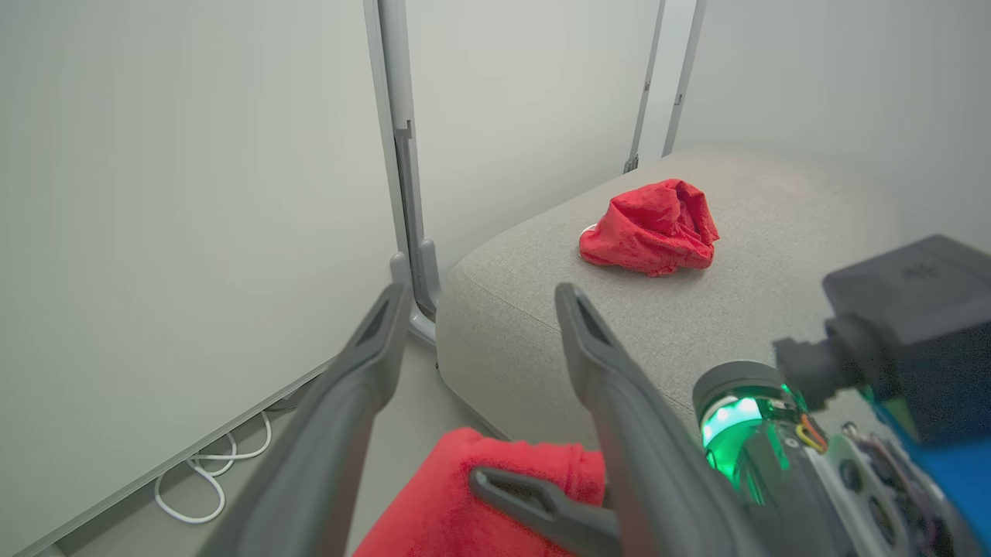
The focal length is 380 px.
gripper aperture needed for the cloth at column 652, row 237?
11.2 cm.
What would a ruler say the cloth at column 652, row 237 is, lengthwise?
16.8 cm.
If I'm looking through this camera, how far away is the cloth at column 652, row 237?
44.8 cm.
